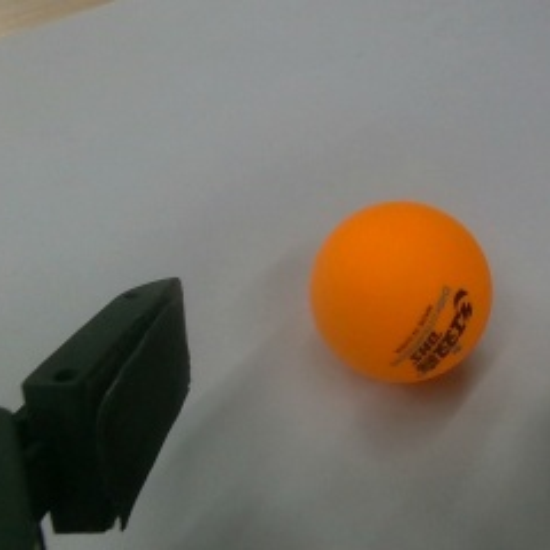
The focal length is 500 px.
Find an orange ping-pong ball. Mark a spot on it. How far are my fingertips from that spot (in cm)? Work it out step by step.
Where the fingertips would meet: at (368, 308), depth ≈ 11.4 cm
Orange ping-pong ball: at (402, 289), depth ≈ 9.4 cm
Ahead = object depth − fingertip depth = 9.4 − 11.4 = -2.0 cm
Right of the fingertips ≈ 0.5 cm
Down from the fingertips ≈ -0.5 cm
Total distance = √(ahead² + right² + down²) = √((-2.0)² + 0.5² + (-0.5)²) = 2.1 cm
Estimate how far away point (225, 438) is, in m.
0.111
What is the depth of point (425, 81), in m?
0.201
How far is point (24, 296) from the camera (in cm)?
13.2
